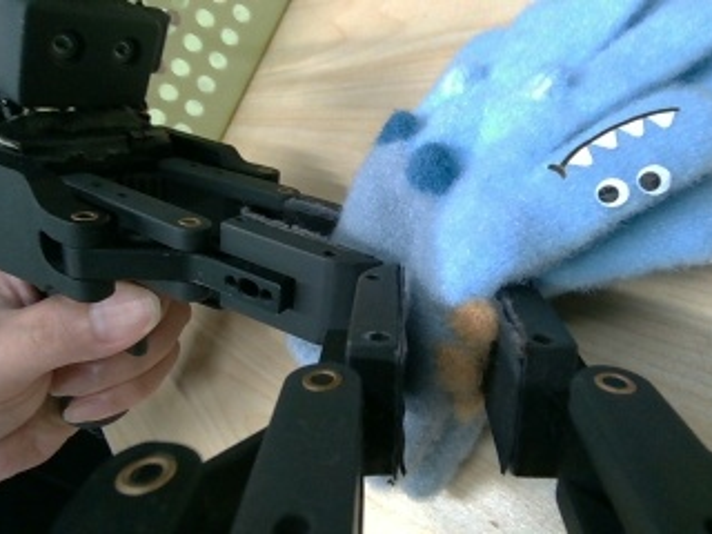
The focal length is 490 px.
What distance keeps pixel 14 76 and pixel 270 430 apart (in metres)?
0.138

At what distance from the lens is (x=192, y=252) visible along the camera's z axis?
4.66 inches

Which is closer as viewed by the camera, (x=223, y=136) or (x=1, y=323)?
(x=1, y=323)

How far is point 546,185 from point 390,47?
14.2 centimetres

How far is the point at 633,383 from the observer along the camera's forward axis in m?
0.063

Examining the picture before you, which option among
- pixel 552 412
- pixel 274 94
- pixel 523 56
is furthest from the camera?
pixel 274 94

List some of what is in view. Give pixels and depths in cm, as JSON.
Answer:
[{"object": "glove", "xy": [566, 143], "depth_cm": 8.2}]

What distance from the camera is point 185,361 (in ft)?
0.765

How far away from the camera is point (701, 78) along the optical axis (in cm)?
7.8

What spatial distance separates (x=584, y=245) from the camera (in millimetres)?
79

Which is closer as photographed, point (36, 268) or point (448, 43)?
point (36, 268)

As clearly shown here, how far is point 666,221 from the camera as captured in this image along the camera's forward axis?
74mm

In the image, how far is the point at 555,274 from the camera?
3.27 inches

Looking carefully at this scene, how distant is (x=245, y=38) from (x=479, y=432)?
0.866ft

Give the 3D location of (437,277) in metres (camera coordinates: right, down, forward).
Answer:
(0.015, 0.002, 0.089)

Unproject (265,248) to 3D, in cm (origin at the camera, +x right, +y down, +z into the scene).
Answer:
(-2.0, -0.4, 11.4)

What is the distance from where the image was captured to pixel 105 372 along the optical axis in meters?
0.170

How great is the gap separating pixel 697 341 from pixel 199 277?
0.109m
